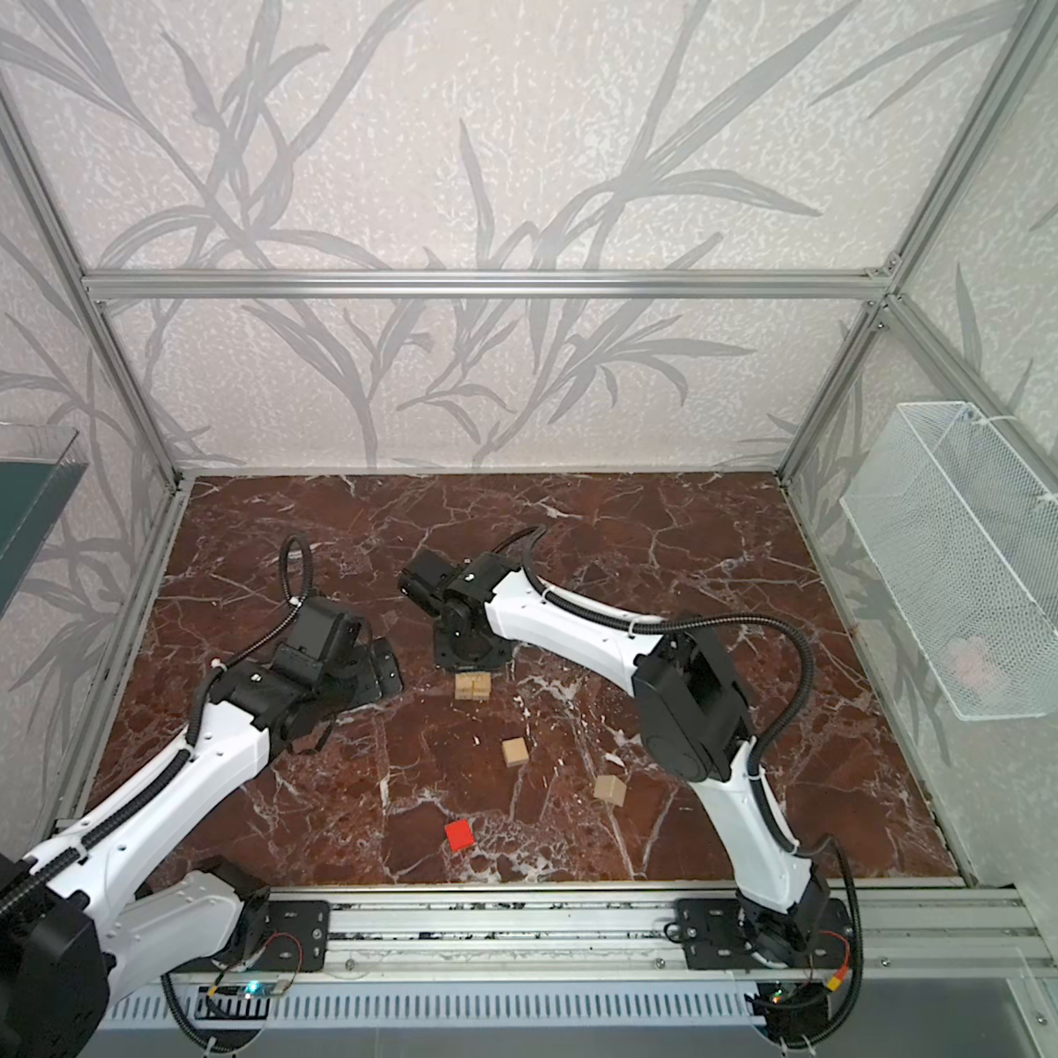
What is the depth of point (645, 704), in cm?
55.1
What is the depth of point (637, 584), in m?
1.084
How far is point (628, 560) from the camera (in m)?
1.115
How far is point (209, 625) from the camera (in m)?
1.035
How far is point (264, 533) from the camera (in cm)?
115.6
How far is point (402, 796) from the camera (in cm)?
85.8
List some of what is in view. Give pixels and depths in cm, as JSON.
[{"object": "small wood cube", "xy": [610, 787], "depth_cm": 85.0}, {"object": "red cube block", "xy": [460, 836], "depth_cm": 81.9}]
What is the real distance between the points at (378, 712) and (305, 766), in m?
0.122
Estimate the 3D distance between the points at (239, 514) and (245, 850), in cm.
57.6
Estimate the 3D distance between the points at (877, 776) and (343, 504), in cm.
92.2
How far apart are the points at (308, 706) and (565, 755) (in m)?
0.443
